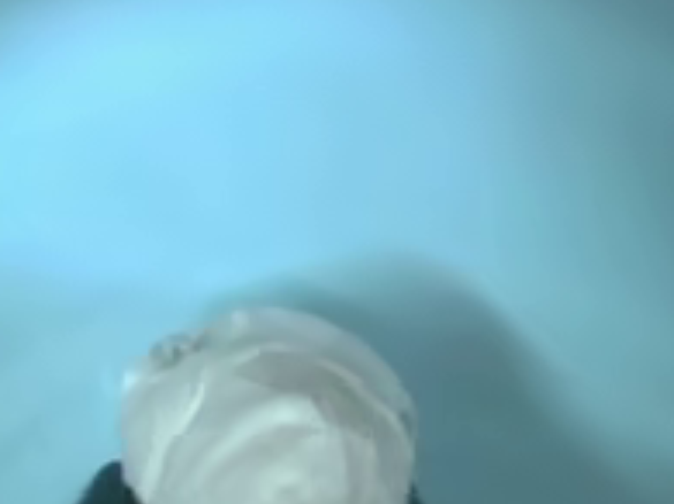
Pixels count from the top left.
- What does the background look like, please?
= It is a plain, light blue surface with a soft shadow on it.
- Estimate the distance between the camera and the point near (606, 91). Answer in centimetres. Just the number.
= 10.3
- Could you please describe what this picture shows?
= A pale, whitish rounded object with a swirled or wrinkled look sits at the bottom of the view, with dark parts just visible beside it and a blurry light blue background behind.
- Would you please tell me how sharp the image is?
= Quite blurry and soft.
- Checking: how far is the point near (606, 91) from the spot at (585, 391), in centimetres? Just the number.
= 2.8
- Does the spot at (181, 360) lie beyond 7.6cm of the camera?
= yes
